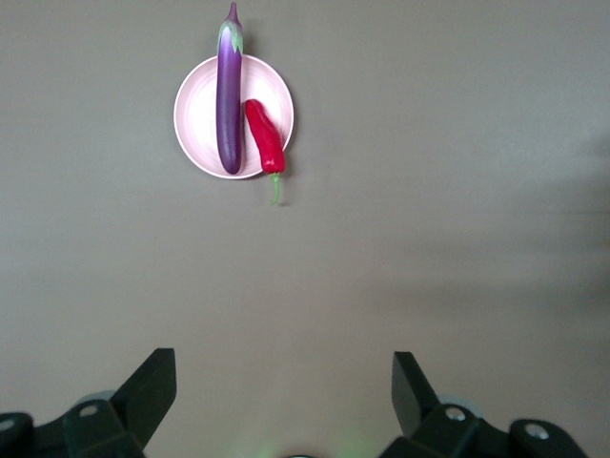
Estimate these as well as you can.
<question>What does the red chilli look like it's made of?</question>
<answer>It looks like smooth, shiny plastic or foam, though it could be a real pepper.</answer>
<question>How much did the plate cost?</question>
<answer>Can't tell from the photo.</answer>
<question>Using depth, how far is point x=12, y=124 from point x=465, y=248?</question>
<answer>approx. 83 centimetres</answer>
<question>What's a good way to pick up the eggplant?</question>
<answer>Grip it gently around its middle.</answer>
